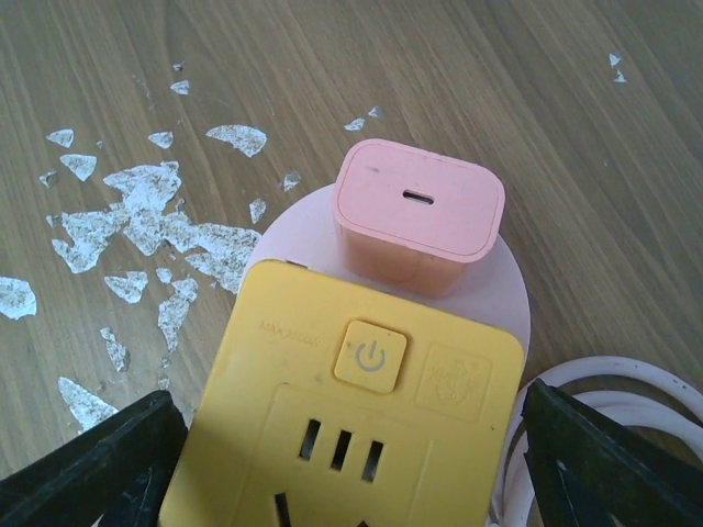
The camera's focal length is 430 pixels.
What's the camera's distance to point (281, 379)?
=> approx. 8.3 cm
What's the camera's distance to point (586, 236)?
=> approx. 17.9 cm
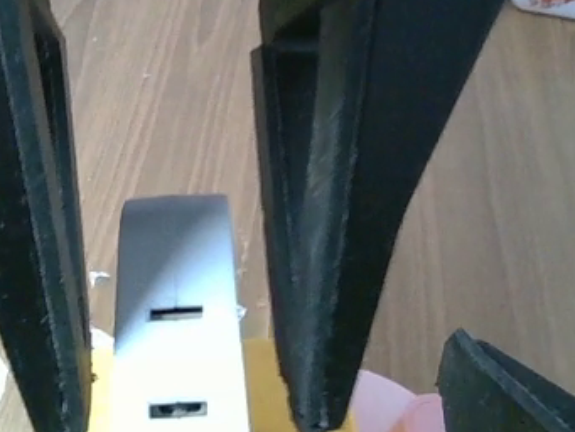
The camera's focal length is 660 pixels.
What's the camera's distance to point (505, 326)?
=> approx. 26.5 cm
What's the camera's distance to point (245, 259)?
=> approx. 26.8 cm
